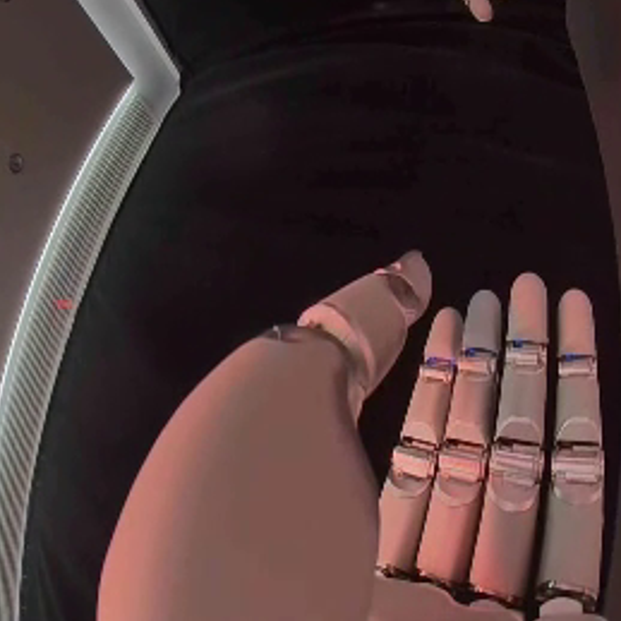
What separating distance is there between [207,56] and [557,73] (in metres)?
1.539

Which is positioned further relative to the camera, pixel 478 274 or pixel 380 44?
pixel 380 44

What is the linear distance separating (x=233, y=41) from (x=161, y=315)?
1.113 m

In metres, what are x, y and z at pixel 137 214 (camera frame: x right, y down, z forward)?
(-0.744, -0.352, 1.320)

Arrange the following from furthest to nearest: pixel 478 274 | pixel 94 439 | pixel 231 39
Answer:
pixel 231 39 > pixel 94 439 > pixel 478 274

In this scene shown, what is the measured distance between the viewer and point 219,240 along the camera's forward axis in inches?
41.83

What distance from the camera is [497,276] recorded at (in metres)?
0.679

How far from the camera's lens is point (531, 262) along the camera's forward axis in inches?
26.33

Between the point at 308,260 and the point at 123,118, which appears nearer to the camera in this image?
the point at 308,260

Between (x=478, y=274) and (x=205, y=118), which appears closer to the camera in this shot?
(x=478, y=274)

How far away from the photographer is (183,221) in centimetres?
117.2

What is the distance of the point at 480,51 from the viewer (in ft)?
3.125

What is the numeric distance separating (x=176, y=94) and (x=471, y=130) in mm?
1471

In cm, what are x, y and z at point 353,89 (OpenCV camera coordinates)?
(13.5, -62.8, 107.6)

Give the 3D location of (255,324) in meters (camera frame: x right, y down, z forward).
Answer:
(-0.152, 0.030, 0.903)

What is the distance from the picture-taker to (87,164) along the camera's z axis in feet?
4.219

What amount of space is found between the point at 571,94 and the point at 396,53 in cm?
61.4

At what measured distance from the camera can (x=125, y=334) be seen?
111.1cm

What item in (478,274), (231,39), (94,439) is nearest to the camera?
(478,274)

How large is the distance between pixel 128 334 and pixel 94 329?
0.791 feet

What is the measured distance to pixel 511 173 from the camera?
765 millimetres

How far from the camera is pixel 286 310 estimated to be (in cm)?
87.8

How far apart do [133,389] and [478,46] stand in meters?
1.529
